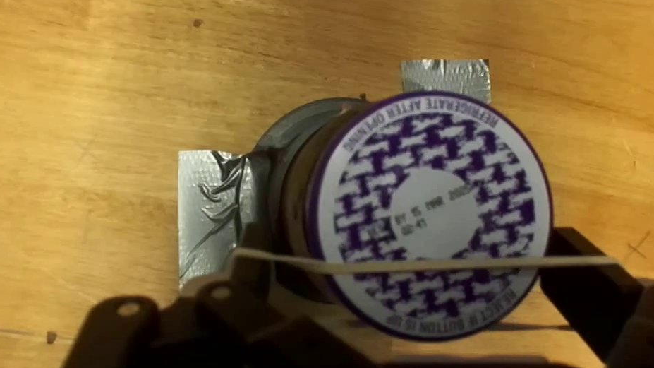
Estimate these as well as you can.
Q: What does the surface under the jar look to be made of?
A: It looks like wood, with visible grain and a few dark marks.
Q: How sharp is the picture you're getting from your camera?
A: It's a little soft and grainy, though the larger printed words can still be read.
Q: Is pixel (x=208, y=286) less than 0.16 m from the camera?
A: Yes.
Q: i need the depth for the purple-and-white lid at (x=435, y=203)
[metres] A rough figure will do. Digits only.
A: 0.14
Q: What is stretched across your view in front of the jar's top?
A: A thin, pale band that looks like a rubber band runs across in front of it.
